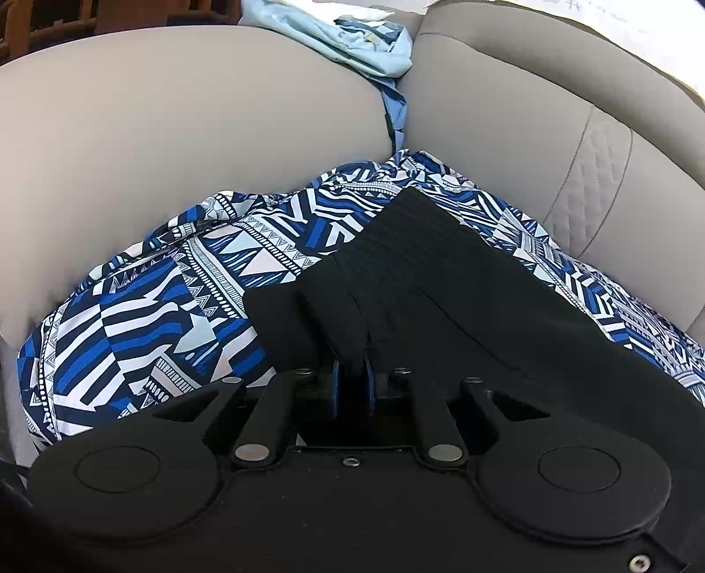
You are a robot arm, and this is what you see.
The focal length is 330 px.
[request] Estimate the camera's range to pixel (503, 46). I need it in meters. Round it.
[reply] I'd estimate 0.40 m.
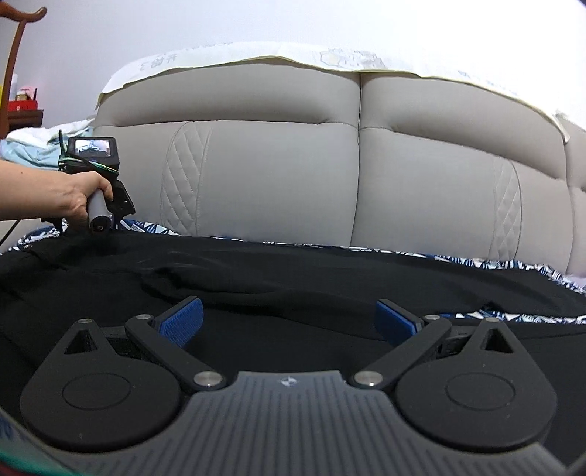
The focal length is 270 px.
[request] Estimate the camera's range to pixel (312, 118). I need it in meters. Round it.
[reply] I'd estimate 0.52 m.
